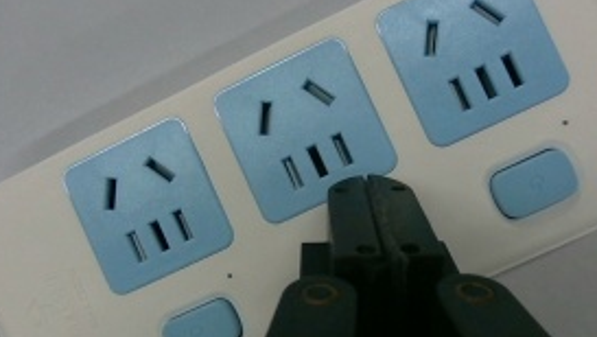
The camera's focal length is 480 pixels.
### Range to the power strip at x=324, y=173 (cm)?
11.0

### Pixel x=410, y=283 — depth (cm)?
7.3

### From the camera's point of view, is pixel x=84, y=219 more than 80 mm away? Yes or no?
yes

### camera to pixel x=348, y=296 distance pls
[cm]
6.9

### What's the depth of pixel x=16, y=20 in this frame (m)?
0.156

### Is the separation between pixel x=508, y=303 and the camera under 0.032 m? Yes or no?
no

